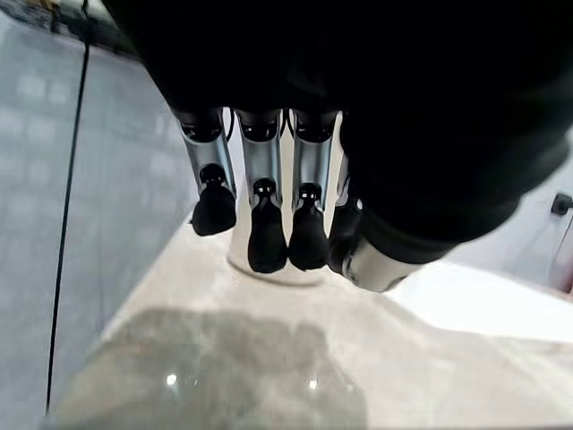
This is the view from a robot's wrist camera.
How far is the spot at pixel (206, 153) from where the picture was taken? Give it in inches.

Approx. 4.8 in.

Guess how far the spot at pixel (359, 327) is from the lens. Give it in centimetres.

Approx. 18.4 cm.

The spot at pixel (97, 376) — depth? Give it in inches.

Approx. 4.2 in.

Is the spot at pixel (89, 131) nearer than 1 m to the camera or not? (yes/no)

Yes.

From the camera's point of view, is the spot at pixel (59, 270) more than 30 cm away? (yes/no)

Yes.

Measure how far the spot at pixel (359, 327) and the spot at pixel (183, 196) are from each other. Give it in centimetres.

Approx. 40.7 cm.

